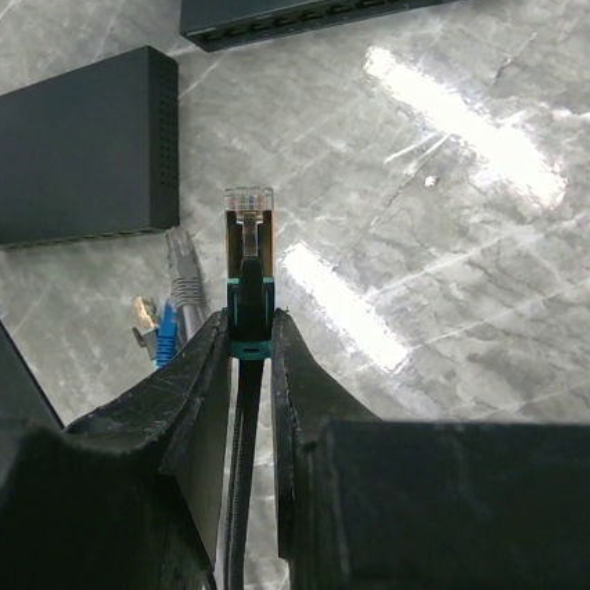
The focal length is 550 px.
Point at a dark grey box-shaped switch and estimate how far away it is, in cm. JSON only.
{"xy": [76, 147], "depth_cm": 31.6}
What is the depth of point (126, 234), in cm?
31.7
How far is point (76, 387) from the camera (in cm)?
33.9
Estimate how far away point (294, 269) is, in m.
0.27
